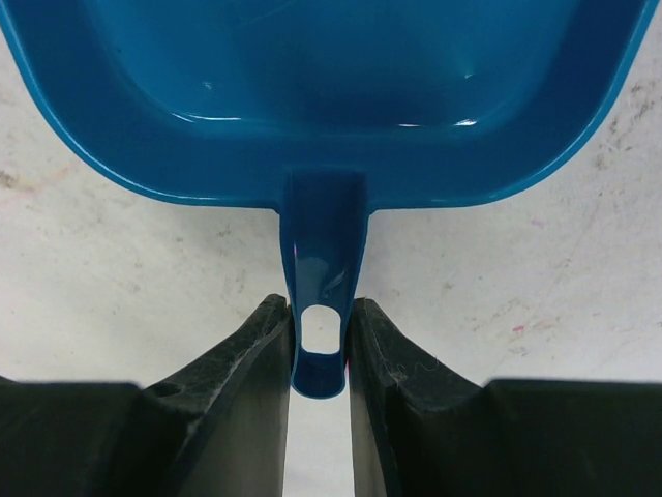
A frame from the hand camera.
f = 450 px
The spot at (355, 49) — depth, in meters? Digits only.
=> 0.109
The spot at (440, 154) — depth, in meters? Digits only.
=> 0.114
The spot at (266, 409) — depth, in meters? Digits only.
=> 0.089
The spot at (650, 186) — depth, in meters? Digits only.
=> 0.151
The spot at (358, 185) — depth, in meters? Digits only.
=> 0.106
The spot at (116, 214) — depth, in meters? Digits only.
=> 0.140
